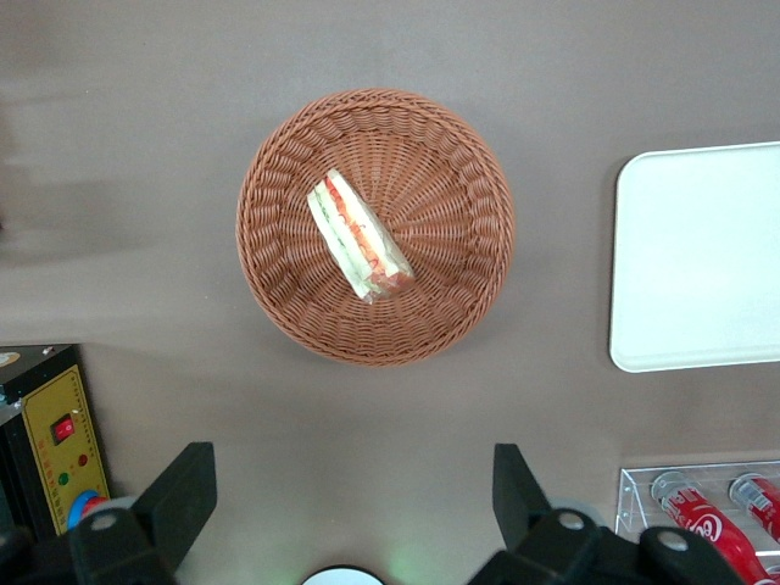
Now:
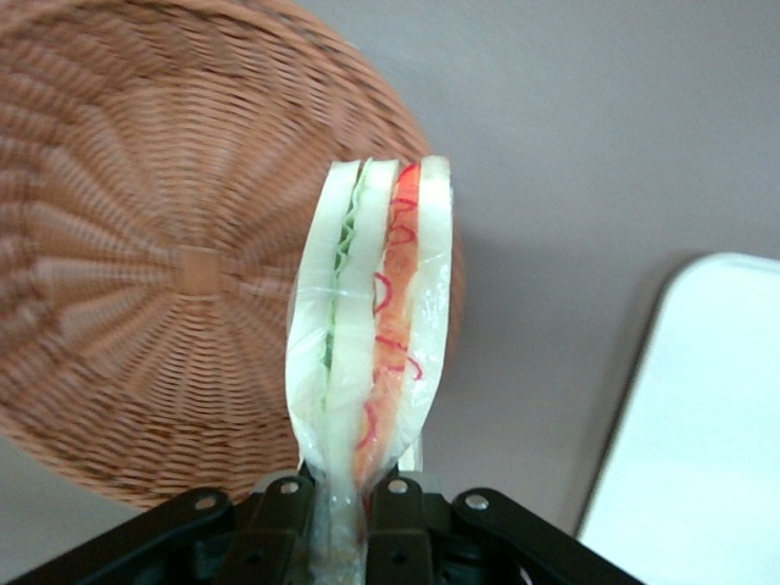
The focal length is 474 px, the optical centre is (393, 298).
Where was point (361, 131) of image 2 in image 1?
[445, 139]
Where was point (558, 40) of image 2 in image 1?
[528, 69]
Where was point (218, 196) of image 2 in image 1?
[375, 192]
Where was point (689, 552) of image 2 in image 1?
[677, 332]
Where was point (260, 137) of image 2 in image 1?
[391, 156]
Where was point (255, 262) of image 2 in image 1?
[400, 221]
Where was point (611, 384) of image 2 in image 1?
[604, 242]
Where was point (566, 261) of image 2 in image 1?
[561, 180]
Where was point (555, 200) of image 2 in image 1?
[547, 149]
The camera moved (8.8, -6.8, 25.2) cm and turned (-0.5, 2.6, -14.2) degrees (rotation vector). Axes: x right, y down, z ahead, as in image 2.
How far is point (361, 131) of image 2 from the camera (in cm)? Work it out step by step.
Match in image 1: (445, 139)
Lens distortion: small
Corrected for the turn = (445, 139) rotated by (0.5, -2.6, 14.2) degrees = (461, 150)
Disparity in x = 461 − 361 = 100 px
Pixels from centre = 461 − 393 = 68 px
Depth = (focal length × move right − pixels from centre × move ahead) ÷ disparity = (474 × 8.8 − 68 × 25.2) ÷ 100 = (4171.2 − 1713.6) ÷ 100 = 2457.6 ÷ 100 = 24.6 cm
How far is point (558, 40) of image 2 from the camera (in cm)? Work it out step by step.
Match in image 1: (528, 69)
Lens distortion: small
Corrected for the turn = (528, 69) rotated by (0.5, -2.6, 14.2) degrees = (557, 104)
Disparity in y = 104 − 40 = 64 px
Pixels from centre = 104 − 298 = -194 px
Depth = (focal length × move down − pixels from centre × move ahead) ÷ disparity = (474 × (-6.8) − (-194) × 25.2) ÷ 64 = (-3223.2 − (-4888.8)) ÷ 64 = 1665.6 ÷ 64 = 26.0 cm
